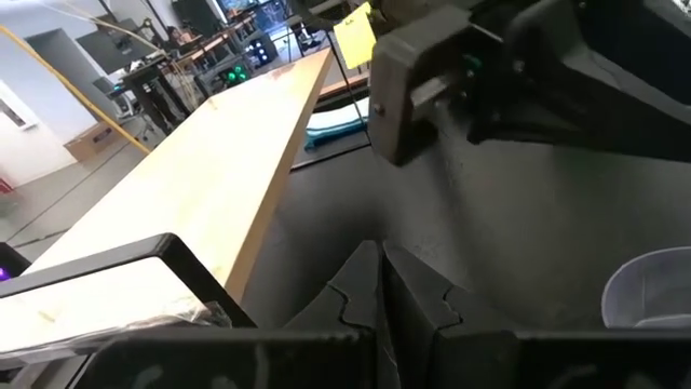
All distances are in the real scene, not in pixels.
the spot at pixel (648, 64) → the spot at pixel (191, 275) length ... 8.2 in
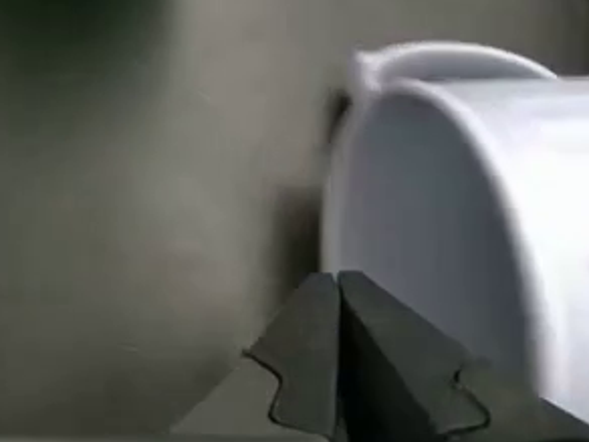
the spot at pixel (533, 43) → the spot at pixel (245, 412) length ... 7.4 in
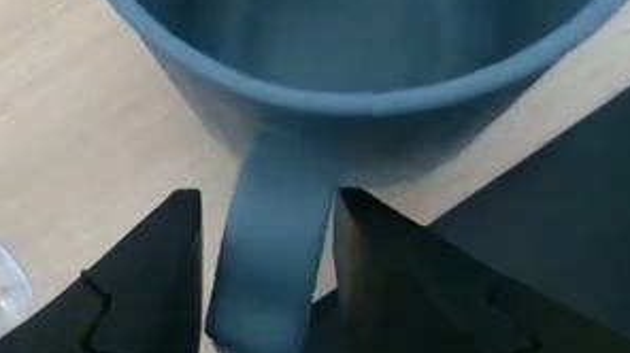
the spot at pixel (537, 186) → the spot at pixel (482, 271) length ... 9.8 in
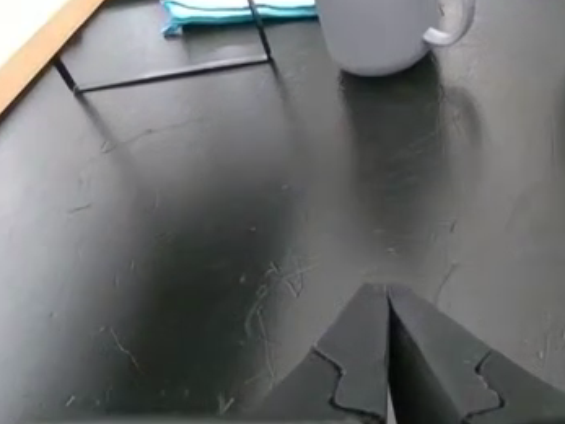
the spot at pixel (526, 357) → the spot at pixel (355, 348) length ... 6.9 in
